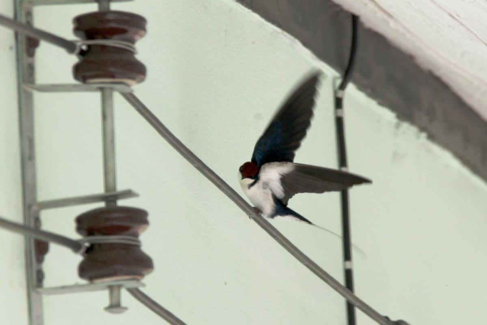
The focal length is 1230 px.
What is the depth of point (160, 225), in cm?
150.2
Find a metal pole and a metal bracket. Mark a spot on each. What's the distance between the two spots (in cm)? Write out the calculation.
Metal pole: at (108, 144), depth ≈ 122.9 cm
Metal bracket: at (76, 87), depth ≈ 123.5 cm
Difference in the image plane ≈ 6.6 cm
Depth difference = 123.5 − 122.9 = 0.6 cm
Straight-line distance = √(difference in the image plane² + depth difference²) = √(6.6² + 0.6²) = 6.6 cm
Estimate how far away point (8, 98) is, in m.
1.31
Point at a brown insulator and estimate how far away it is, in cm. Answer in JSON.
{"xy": [114, 252], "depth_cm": 119.2}
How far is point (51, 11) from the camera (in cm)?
140.6
